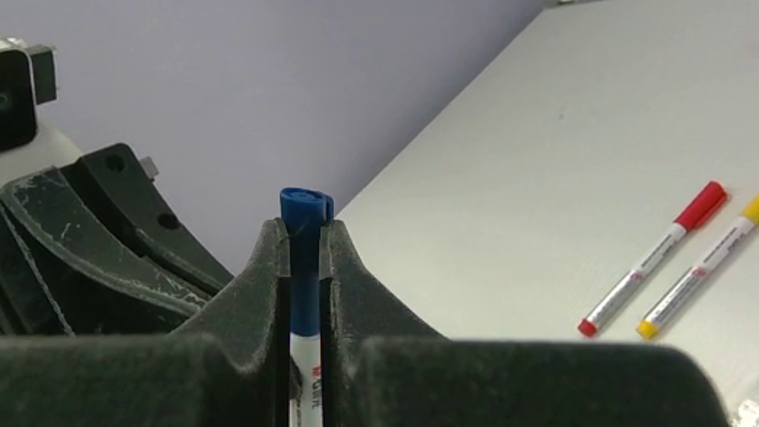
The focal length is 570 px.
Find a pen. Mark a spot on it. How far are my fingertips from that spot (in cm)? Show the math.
Where the fingertips would meet: pixel (306, 233), depth ≈ 15.0 cm
Pen: pixel (711, 197), depth ≈ 38.7 cm
Ahead = object depth − fingertip depth = 38.7 − 15.0 = 23.7 cm
Right of the fingertips ≈ 27.5 cm
Down from the fingertips ≈ 0.1 cm
Total distance = √(ahead² + right² + down²) = √(23.7² + 27.5² + 0.1²) = 36.3 cm
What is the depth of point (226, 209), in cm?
78.0
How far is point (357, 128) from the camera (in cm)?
81.9
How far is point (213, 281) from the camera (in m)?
0.188
